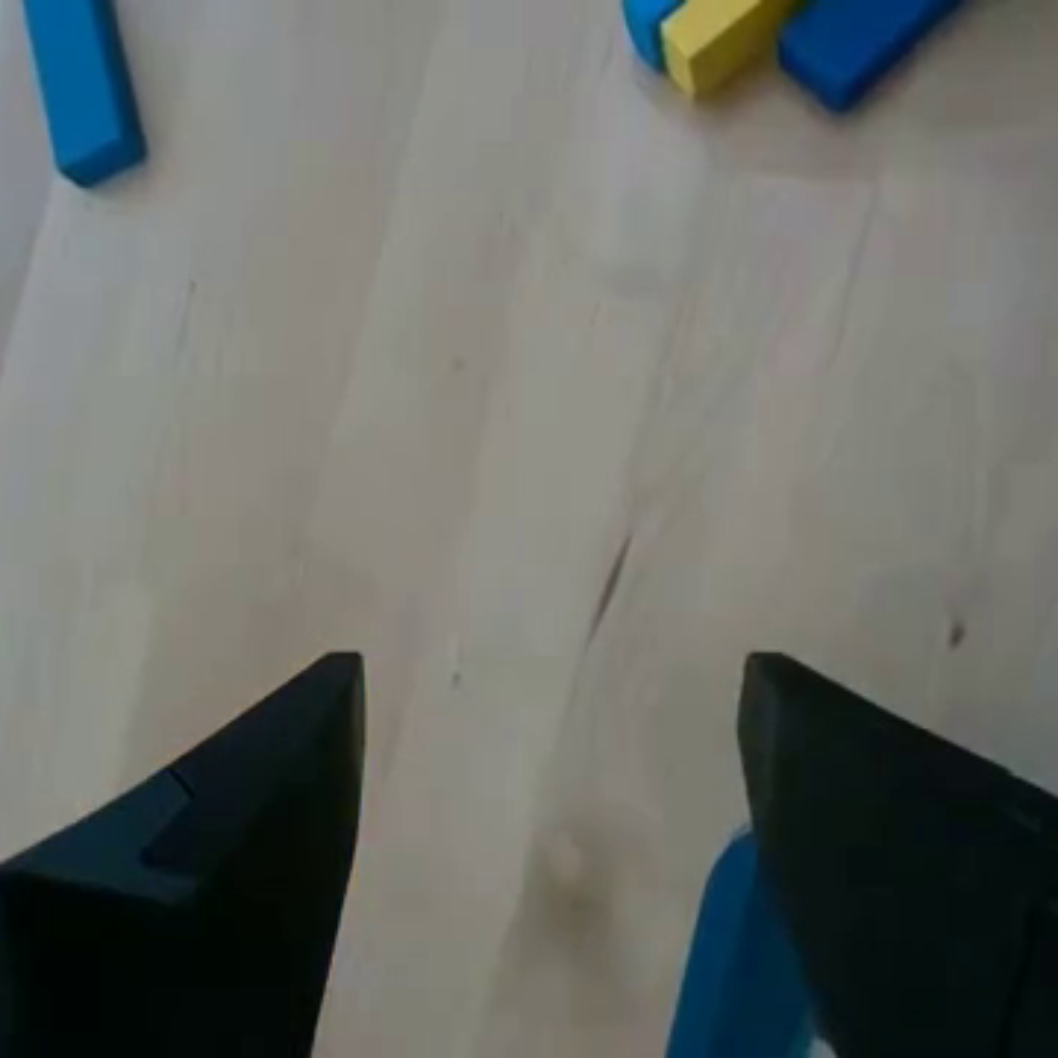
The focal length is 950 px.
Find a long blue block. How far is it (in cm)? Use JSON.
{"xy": [98, 145], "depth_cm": 32.7}
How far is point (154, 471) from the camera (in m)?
0.33
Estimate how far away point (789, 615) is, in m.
0.25
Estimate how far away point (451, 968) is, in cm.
27.6
